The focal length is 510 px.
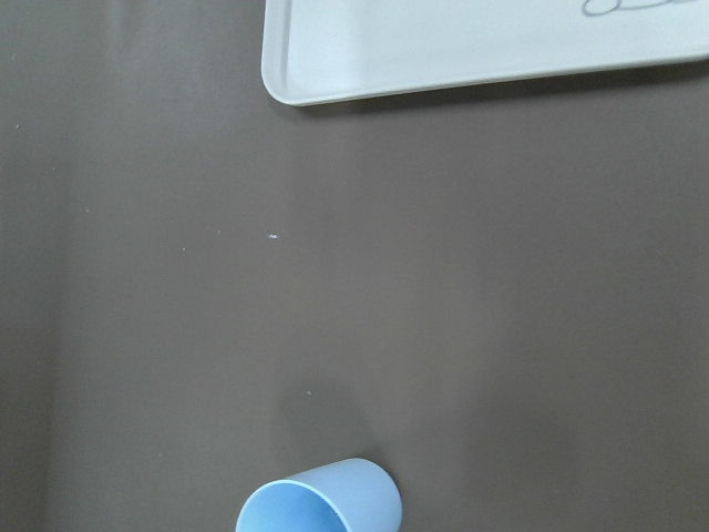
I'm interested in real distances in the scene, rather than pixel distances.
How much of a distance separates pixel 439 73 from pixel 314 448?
0.862 ft

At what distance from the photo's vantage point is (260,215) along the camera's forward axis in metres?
0.385

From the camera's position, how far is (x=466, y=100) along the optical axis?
0.322m

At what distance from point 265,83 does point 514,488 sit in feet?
1.033

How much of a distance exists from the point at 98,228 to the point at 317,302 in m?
0.238

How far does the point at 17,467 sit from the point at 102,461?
0.122 m

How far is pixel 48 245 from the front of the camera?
1.617ft

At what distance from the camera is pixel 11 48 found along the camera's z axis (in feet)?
1.781

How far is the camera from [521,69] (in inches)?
11.94

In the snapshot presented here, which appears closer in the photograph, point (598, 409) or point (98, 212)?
point (598, 409)

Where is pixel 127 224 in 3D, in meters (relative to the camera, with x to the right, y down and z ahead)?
(-0.199, -0.035, 0.447)

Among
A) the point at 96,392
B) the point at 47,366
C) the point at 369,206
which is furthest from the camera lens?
the point at 47,366

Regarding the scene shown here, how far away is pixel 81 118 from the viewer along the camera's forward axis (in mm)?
483

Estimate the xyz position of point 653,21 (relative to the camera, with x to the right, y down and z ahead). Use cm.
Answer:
(16.1, -13.2, 27.6)

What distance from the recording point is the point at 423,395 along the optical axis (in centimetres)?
32.1

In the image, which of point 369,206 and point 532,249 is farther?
point 369,206

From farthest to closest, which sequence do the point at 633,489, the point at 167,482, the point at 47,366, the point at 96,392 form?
the point at 47,366
the point at 96,392
the point at 167,482
the point at 633,489

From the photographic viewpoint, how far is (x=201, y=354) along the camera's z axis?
1.316 ft

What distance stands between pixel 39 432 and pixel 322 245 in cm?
34.6

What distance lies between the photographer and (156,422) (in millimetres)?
416

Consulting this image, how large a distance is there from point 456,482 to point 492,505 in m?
0.023

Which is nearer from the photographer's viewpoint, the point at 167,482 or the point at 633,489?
the point at 633,489

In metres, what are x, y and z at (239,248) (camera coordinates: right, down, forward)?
(-0.089, -0.012, 0.392)
